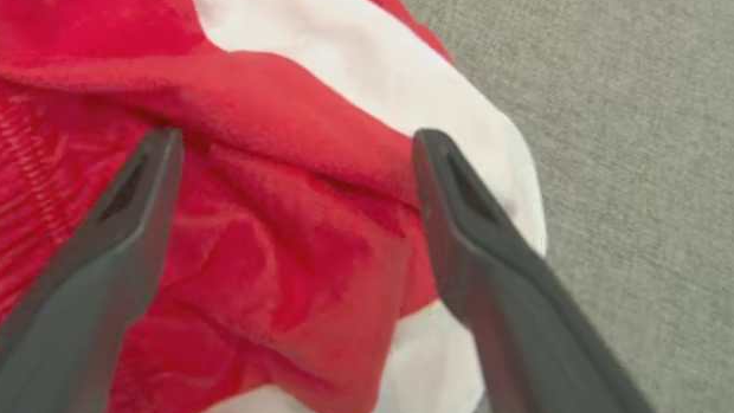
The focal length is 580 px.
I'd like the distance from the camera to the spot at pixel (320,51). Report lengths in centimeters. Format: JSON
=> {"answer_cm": 10.4}
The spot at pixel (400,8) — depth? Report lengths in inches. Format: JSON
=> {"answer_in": 5.1}
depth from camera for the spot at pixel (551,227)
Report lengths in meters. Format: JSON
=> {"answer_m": 0.132}
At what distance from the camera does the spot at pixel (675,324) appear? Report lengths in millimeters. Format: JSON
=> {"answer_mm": 135}
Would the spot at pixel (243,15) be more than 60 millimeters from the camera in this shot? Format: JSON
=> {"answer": true}
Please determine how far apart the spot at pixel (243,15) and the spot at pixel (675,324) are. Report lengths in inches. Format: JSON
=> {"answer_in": 4.3}
